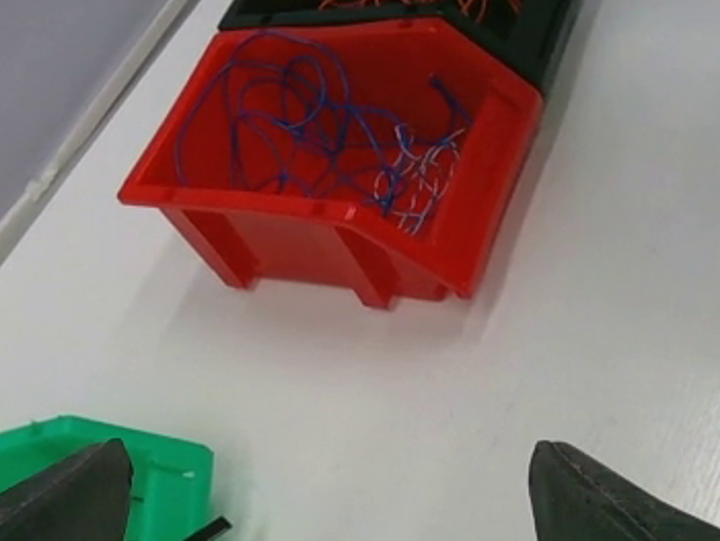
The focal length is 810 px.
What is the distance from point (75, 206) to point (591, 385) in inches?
15.08

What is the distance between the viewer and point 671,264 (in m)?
0.364

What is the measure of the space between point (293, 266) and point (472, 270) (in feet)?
0.356

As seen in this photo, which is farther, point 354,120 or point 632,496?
point 354,120

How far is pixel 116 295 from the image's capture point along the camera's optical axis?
49.6cm

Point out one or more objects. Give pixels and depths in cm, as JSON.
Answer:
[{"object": "green bin", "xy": [5, 463], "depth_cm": 35.4}, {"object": "red bin", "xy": [354, 254], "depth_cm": 37.6}]

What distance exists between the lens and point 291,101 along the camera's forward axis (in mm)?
473

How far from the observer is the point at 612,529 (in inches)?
3.88

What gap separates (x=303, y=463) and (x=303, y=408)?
3.0 cm

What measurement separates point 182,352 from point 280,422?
0.281 ft

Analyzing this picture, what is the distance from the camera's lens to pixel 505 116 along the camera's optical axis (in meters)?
0.410

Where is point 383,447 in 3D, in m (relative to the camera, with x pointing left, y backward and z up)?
(-0.011, -0.364, -0.081)

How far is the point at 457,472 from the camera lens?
343mm

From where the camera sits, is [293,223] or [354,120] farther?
[354,120]

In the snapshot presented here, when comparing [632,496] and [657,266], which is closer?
[632,496]

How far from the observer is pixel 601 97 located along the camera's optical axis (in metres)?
0.440

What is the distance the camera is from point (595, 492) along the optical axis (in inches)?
4.31

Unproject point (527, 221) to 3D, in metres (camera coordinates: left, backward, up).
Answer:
(-0.084, -0.409, 0.024)
